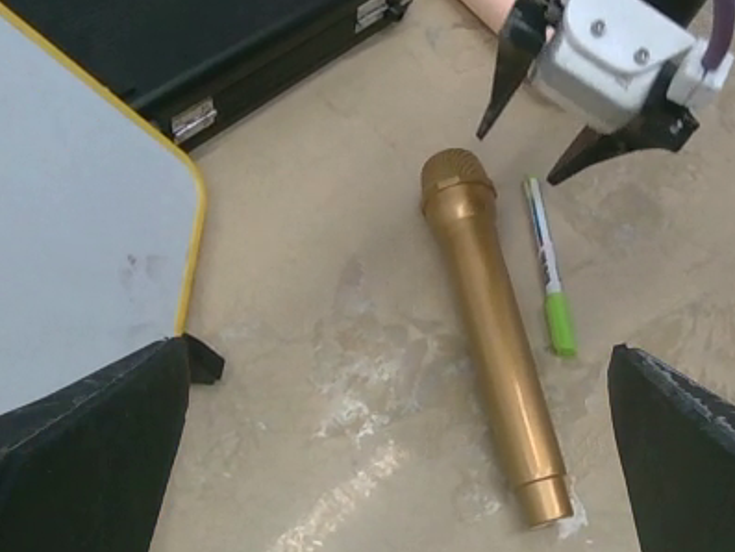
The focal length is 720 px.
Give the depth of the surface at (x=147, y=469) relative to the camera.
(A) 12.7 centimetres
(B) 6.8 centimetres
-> (A)
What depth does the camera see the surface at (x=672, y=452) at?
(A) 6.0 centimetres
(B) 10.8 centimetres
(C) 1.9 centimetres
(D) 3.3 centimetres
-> (B)
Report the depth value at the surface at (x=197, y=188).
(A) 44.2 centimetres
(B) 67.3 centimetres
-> (A)
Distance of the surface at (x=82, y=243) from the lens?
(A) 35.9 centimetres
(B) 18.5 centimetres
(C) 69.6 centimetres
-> (A)
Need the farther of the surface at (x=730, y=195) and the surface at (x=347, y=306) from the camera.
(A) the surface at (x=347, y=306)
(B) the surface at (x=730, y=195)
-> (B)
